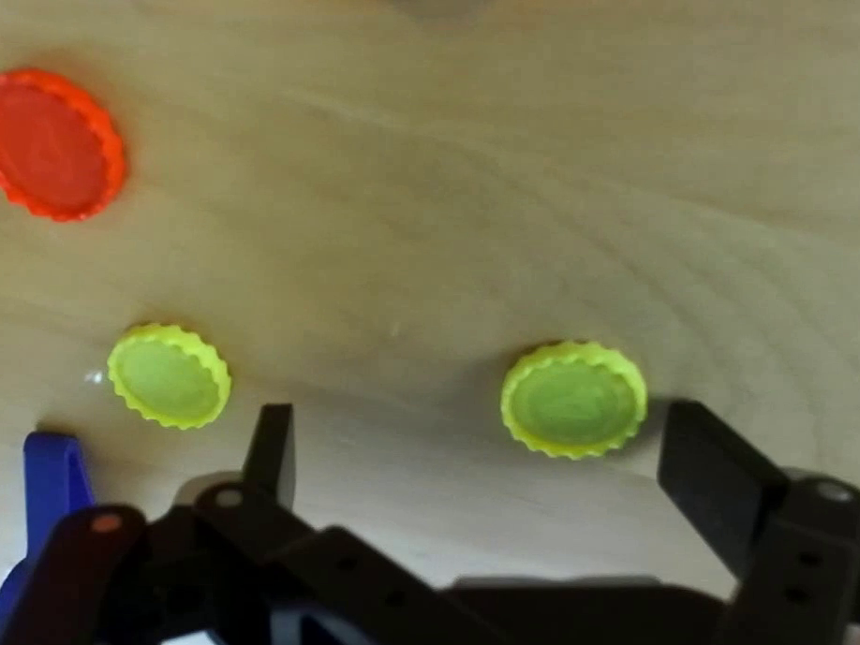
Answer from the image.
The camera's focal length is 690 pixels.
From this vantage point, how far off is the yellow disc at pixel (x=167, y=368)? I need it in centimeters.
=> 17.6 cm
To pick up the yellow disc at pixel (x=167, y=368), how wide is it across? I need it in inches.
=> 1.2 in
